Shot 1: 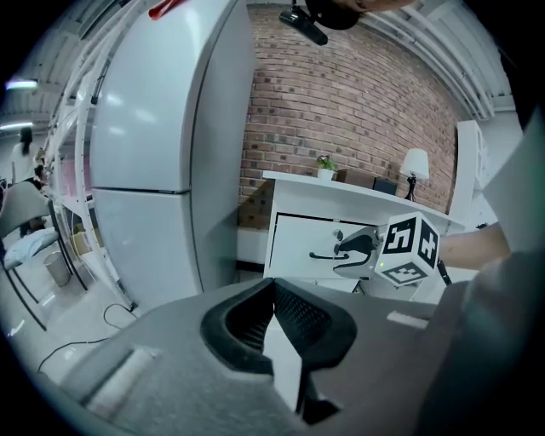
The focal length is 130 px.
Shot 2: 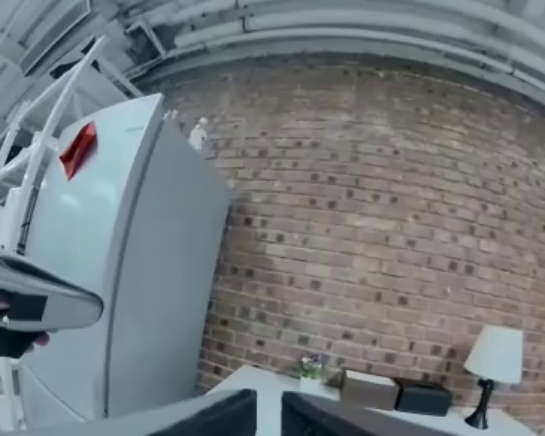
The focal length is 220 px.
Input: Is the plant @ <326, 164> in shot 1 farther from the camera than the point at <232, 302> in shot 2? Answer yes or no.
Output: No.
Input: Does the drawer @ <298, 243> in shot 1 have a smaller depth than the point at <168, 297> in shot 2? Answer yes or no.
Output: Yes.
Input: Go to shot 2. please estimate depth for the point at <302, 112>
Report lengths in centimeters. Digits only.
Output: 120.9
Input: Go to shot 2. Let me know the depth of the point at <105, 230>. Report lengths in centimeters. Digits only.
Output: 45.1
